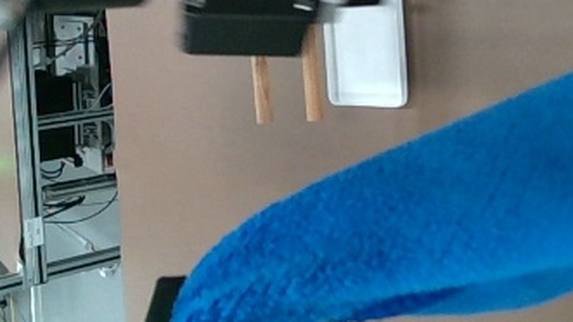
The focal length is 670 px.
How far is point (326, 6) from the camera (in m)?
0.401
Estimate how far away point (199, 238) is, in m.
1.024
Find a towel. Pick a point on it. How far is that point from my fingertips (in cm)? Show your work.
Where the fingertips would meet: at (194, 319), depth ≈ 16.4 cm
Towel: at (516, 203), depth ≈ 12.5 cm
Ahead = object depth − fingertip depth = 12.5 − 16.4 = -3.9 cm
Right of the fingertips ≈ 6.3 cm
Down from the fingertips ≈ -3.6 cm
Total distance = √(ahead² + right² + down²) = √((-3.9)² + 6.3² + (-3.6)²) = 8.2 cm
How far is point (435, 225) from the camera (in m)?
0.123
